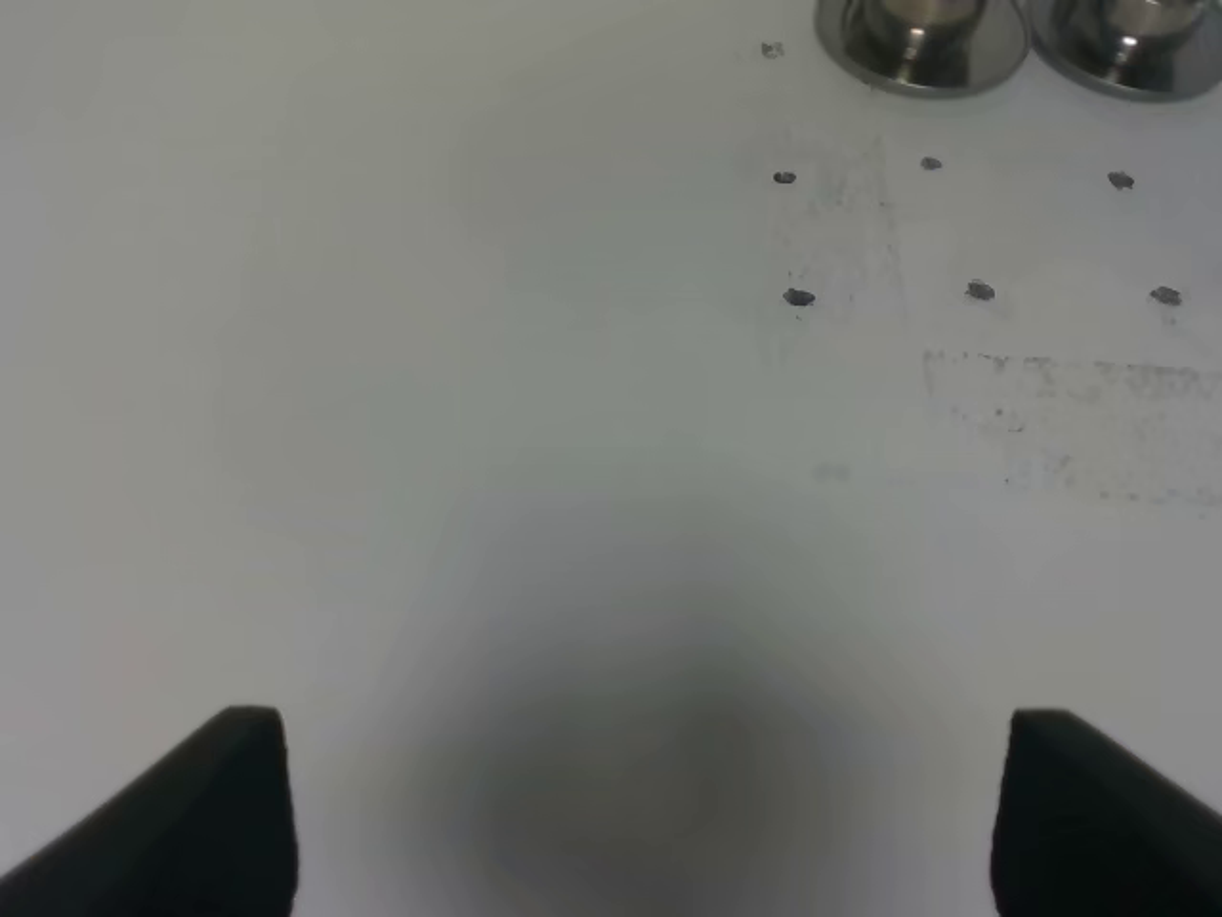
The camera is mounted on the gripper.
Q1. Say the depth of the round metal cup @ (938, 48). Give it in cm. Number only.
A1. 49.4

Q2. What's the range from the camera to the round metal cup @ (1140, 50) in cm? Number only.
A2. 49.9

